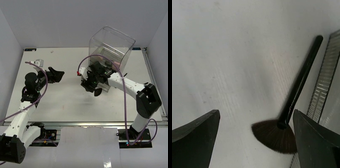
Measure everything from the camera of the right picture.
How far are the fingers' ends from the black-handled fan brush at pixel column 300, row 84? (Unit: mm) Roughly 121 mm.
